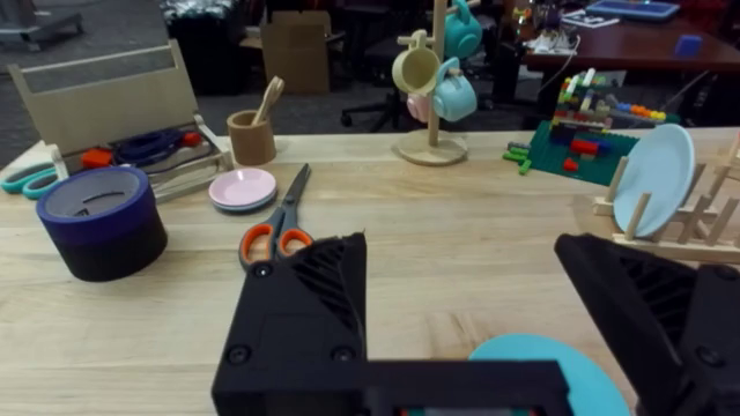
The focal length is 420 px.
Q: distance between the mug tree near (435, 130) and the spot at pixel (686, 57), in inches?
approx 46.3 inches
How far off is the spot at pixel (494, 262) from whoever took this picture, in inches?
Around 16.7 inches.
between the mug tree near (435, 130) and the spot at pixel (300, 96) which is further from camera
The more distant is the spot at pixel (300, 96).
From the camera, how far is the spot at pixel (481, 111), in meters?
Roughly 2.645 meters from the viewpoint.
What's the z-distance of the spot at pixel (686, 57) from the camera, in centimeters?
It's about 128.6 centimeters away.
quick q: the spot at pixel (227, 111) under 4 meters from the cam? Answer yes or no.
yes
